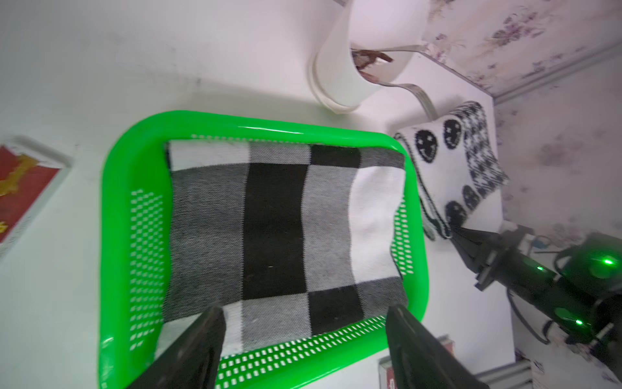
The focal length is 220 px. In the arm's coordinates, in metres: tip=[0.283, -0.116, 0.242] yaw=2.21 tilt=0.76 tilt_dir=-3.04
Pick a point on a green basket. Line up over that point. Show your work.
Green basket: pixel (137, 191)
Going straight down, the gripper lands at: (240, 262)
Error right in the picture ≈ -0.099 m
Error up in the picture ≈ 0.068 m
Picture right, in the arm's axes = (cos(yaw), sin(yaw)) = (cos(2.21), sin(2.21)) = (-0.597, 0.803)
Picture up, in the arm's axes = (-sin(yaw), cos(yaw)) = (-0.803, -0.597)
Move = error right · picture right + error up · picture up = -0.099 · (-0.597, 0.803) + 0.068 · (-0.803, -0.597) = (0.004, -0.120) m
Target = tip + move = (0.283, -0.116) + (0.004, -0.120) = (0.287, -0.236) m
Distance to move = √(0.004² + (-0.120)²) = 0.120 m
Lined up already (within 0.02 m)? 0.120 ≥ 0.02, so no
